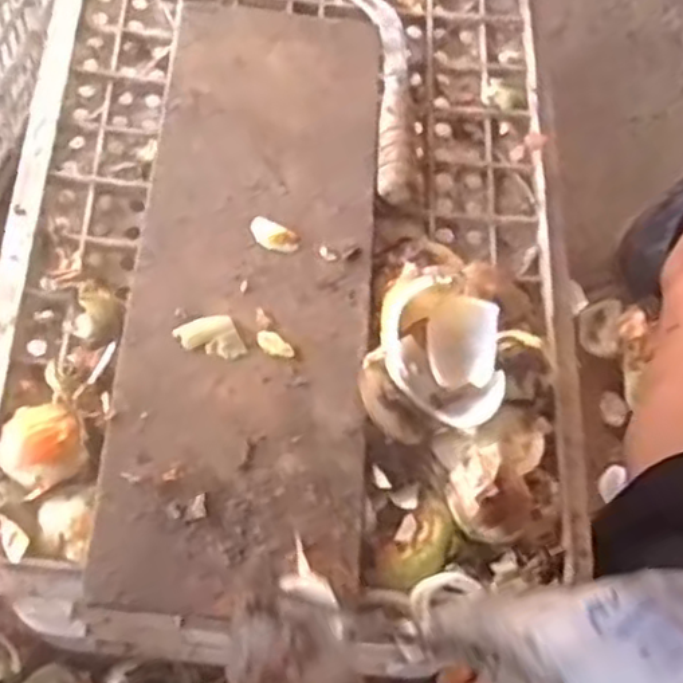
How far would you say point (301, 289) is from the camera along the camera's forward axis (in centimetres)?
51.0

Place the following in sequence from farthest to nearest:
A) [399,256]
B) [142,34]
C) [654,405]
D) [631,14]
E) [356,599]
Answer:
1. [631,14]
2. [654,405]
3. [142,34]
4. [399,256]
5. [356,599]

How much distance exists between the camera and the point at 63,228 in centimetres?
51.4

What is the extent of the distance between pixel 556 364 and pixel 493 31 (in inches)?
10.28

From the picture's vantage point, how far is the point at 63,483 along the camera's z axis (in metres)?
0.444

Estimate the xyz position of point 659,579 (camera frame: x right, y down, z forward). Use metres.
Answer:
(0.114, 0.086, 0.328)

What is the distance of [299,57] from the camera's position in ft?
1.937

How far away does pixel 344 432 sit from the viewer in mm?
471

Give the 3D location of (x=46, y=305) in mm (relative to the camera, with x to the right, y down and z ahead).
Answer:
(-171, -21, 495)

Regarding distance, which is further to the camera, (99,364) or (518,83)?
(518,83)

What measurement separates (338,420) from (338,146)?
0.187m

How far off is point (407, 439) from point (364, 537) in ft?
0.200

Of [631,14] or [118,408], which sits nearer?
[118,408]

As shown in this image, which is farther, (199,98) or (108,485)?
(199,98)

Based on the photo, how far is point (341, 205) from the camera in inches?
21.50

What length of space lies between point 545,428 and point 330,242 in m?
0.165

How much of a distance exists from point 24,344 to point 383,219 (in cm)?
22.8

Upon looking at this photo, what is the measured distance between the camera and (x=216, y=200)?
0.542m

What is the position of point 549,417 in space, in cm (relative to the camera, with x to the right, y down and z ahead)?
(11.3, 4.3, 49.6)

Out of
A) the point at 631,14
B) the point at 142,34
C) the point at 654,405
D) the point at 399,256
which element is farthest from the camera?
the point at 631,14

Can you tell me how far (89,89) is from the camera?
560 millimetres

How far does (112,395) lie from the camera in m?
0.470

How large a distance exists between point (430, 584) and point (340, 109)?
30.4 cm
